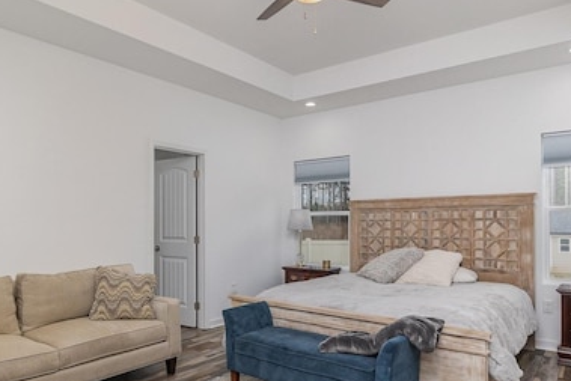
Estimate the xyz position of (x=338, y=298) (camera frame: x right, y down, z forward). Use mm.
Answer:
(411, 868, 3341)

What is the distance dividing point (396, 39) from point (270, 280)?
3.44 m

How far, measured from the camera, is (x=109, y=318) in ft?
11.0

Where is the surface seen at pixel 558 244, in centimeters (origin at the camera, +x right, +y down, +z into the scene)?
(269, 55, 432)

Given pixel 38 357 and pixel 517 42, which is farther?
pixel 517 42

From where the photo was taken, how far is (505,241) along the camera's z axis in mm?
4416

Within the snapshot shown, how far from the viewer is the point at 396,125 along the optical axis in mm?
5285

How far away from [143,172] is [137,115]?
1.94ft

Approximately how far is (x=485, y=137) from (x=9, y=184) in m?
4.59

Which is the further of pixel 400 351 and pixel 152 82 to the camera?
pixel 152 82

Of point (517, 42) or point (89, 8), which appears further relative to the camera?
point (517, 42)

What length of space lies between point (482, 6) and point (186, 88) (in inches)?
119

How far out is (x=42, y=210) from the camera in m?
3.57

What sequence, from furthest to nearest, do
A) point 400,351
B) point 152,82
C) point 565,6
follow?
point 152,82
point 565,6
point 400,351

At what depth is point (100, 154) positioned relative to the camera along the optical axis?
404 cm

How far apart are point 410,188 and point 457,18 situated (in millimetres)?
1883

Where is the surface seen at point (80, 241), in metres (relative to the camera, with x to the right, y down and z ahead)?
(-1.89, 0.48, 3.81)

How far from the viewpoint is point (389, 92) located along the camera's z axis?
514cm

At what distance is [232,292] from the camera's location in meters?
5.40

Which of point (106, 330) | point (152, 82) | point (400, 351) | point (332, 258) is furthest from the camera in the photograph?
point (332, 258)

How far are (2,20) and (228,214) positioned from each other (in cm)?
300

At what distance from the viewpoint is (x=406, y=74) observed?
4.59m

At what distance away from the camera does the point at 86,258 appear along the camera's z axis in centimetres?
384
